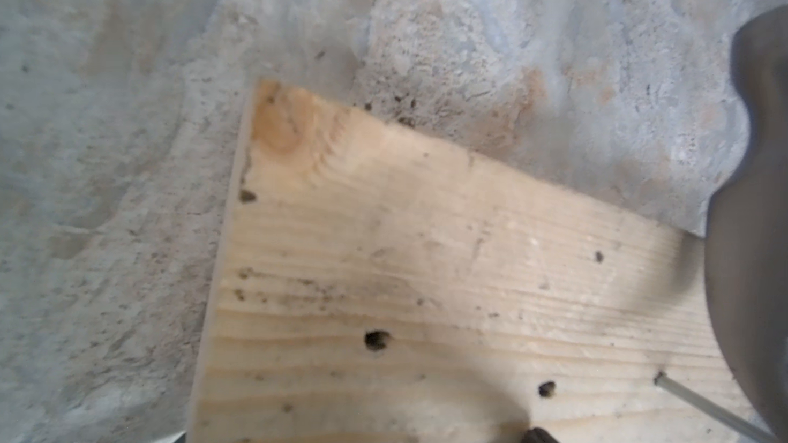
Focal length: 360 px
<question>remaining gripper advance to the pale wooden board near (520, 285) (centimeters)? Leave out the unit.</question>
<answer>0.9</answer>
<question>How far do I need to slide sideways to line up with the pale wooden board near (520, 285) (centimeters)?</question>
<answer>right by 3.7</answer>
